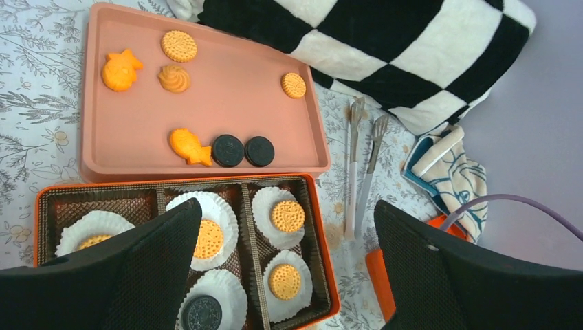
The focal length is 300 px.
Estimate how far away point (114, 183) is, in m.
0.298
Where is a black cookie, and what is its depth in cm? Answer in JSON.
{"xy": [227, 152], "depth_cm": 40.7}
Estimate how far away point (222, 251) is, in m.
0.382
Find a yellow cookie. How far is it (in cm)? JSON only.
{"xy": [179, 45], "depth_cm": 41.5}
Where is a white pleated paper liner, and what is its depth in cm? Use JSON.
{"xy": [217, 211], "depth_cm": 39.2}
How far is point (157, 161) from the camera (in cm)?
36.7
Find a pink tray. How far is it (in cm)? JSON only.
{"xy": [236, 103], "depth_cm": 45.3}
